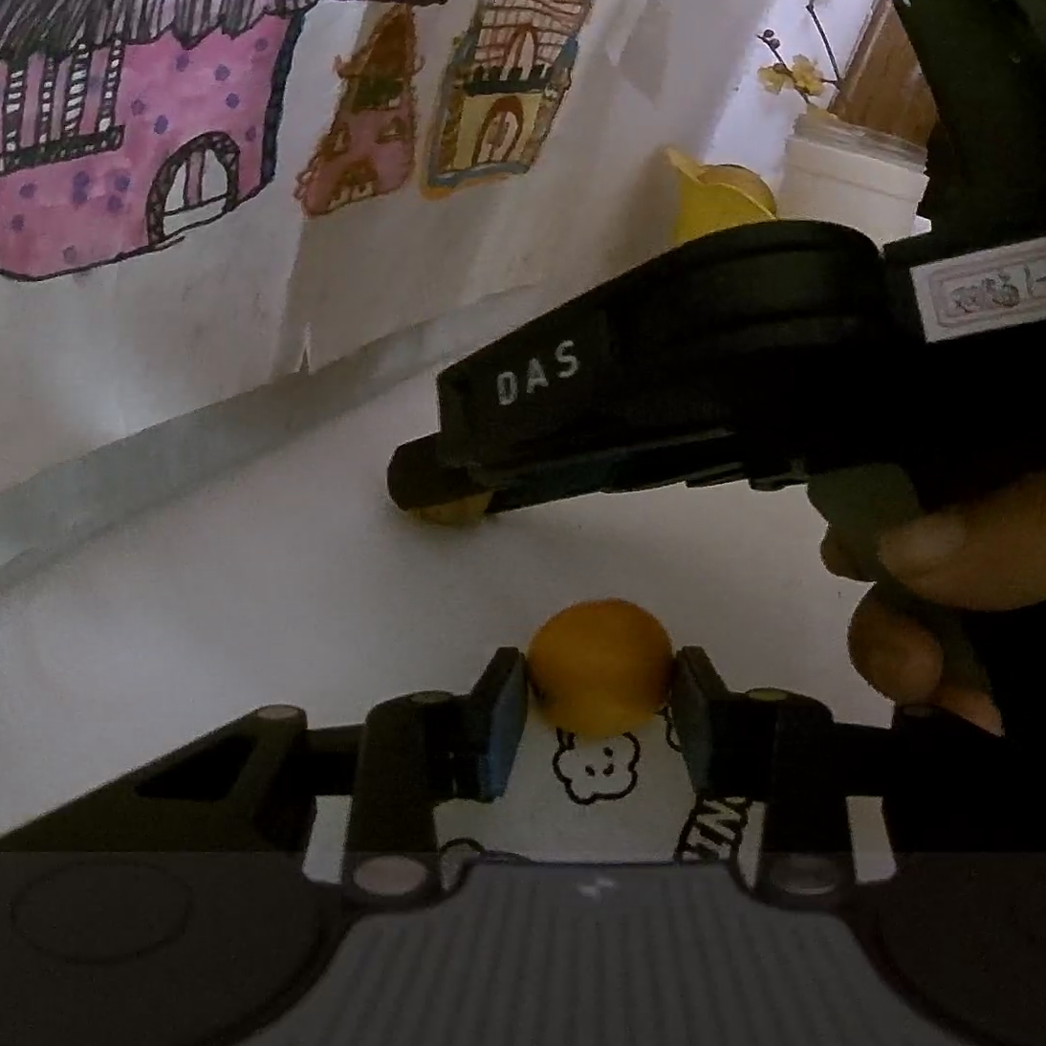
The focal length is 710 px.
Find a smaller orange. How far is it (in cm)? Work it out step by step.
Pixel: (599, 661)
Edge pixels: (585, 602), (618, 733)
Size in the image = sqrt((618 - 585)^2 + (733 - 602)^2) = 135 px
True size: about 3.0 cm
Depth = focal length * true size / size in the image = 710 * 3.0 / 135 = 15.8 cm
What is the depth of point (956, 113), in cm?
9.0
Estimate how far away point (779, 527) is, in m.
0.29
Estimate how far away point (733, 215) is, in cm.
32.7
